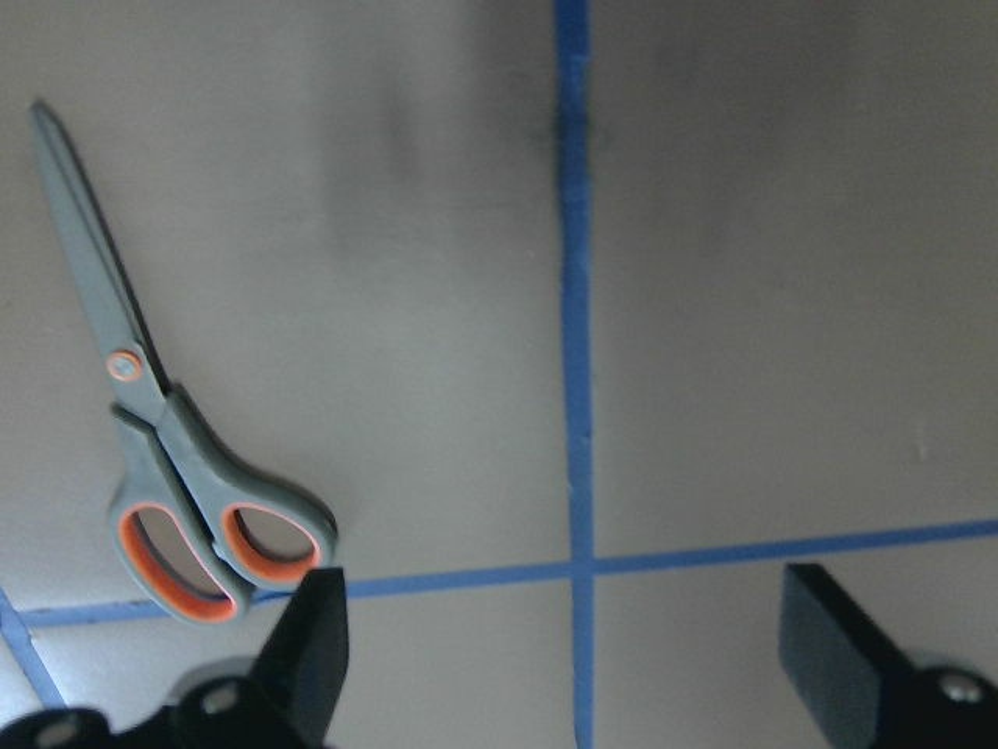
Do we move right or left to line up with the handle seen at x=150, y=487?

Left

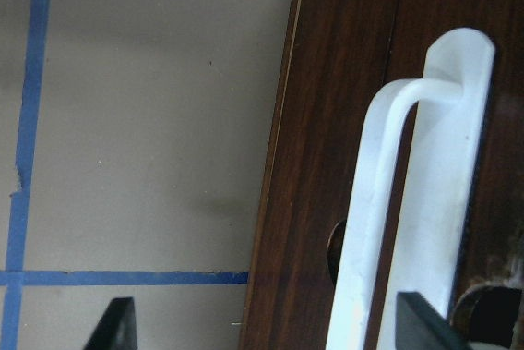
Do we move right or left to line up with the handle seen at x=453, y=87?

Right

